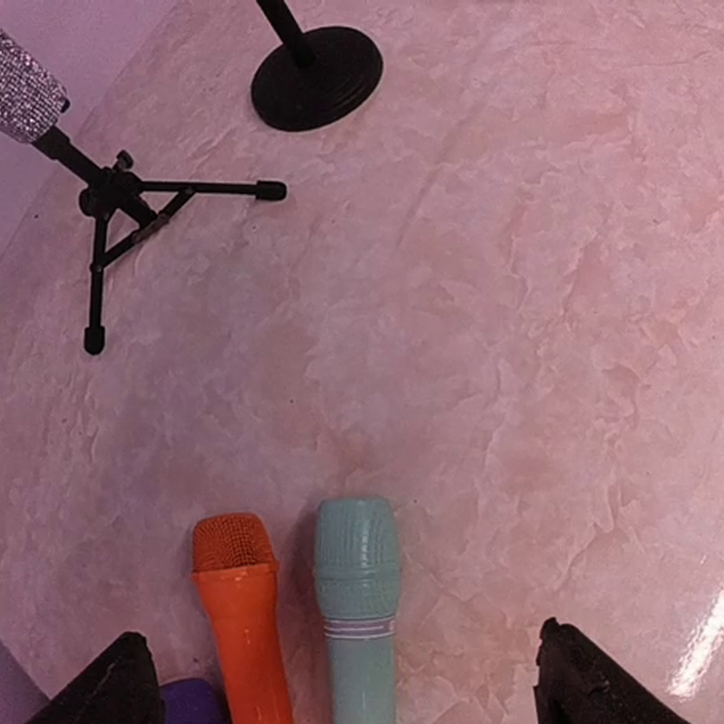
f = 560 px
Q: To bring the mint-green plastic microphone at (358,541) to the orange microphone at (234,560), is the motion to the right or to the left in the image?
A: left
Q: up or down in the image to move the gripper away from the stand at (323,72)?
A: down
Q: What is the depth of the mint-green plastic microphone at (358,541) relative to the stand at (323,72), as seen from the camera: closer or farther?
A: closer
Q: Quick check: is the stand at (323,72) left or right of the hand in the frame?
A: left
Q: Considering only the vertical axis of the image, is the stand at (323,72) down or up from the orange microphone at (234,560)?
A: up
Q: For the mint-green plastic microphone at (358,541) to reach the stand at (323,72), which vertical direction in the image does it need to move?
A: up
